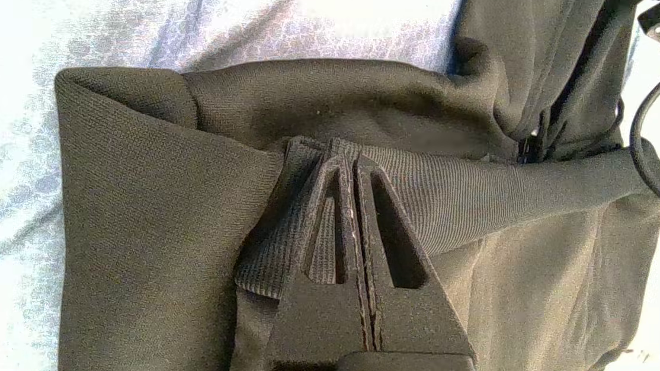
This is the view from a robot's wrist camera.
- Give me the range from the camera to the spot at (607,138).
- Around 34.3 centimeters.
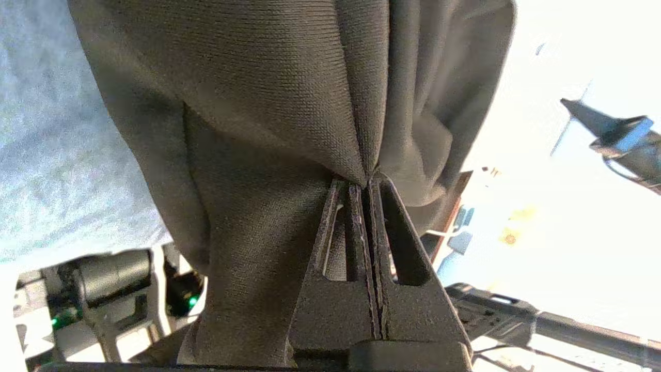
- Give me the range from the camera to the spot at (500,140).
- Around 91.5 centimeters.
